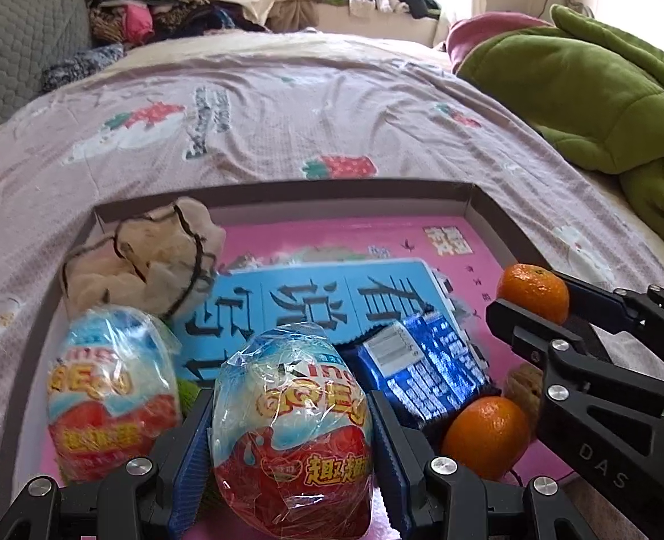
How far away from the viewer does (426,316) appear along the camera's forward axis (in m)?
0.162

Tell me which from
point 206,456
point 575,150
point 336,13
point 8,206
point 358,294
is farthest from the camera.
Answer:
point 336,13

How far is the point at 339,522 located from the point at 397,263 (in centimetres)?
17.2

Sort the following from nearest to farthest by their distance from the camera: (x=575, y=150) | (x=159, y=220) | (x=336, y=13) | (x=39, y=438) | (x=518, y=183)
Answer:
(x=39, y=438) < (x=159, y=220) < (x=518, y=183) < (x=575, y=150) < (x=336, y=13)

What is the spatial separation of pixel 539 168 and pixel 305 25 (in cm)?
241.5

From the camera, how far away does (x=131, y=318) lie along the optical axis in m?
0.112

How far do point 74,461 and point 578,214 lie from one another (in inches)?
18.26

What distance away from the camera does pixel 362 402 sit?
0.099 metres

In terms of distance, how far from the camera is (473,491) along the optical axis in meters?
0.062

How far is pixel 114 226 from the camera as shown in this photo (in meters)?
0.223

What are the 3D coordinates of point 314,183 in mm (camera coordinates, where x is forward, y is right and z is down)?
(251, -12, -63)

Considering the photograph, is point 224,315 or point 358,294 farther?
point 358,294

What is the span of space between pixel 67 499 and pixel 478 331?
207 mm

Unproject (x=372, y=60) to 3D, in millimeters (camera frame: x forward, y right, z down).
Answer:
(738, 108, -505)

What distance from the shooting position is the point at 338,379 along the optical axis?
9.9 cm

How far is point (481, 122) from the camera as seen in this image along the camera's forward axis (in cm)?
49.1

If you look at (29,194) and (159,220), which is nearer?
(159,220)

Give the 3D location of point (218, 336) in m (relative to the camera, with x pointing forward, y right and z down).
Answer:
(0.176, -0.060, 0.035)

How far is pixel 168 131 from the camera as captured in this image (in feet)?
1.194

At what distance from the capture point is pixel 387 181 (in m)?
0.261

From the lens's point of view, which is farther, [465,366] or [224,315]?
[224,315]

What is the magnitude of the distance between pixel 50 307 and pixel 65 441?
0.359 ft

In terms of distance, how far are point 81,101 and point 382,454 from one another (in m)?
0.718
